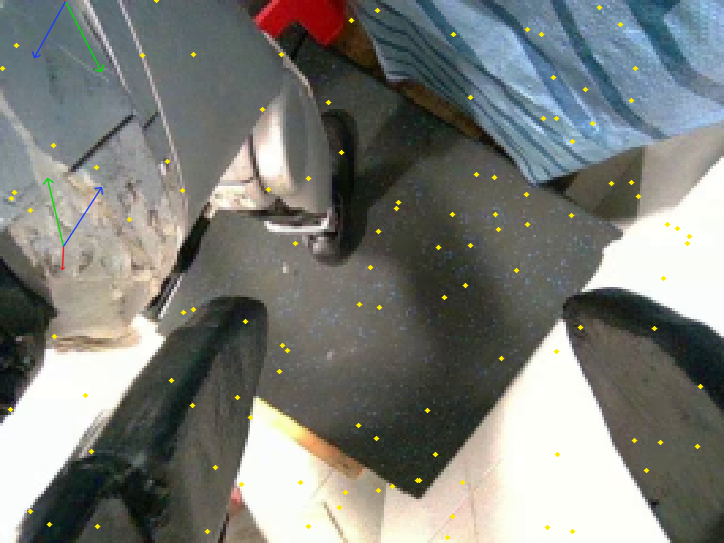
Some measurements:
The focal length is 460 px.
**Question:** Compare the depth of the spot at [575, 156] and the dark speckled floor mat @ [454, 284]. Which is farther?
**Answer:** The dark speckled floor mat @ [454, 284].

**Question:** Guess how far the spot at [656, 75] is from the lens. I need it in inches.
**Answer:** 9.5 inches.

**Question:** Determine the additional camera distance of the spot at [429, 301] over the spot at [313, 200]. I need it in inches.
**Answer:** 11.0 inches.

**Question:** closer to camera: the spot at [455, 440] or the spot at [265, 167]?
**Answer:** The spot at [265, 167].

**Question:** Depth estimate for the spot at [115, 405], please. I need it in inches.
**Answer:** 2.4 inches.

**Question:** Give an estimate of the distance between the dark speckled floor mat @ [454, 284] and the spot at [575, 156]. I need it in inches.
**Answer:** 10.4 inches.

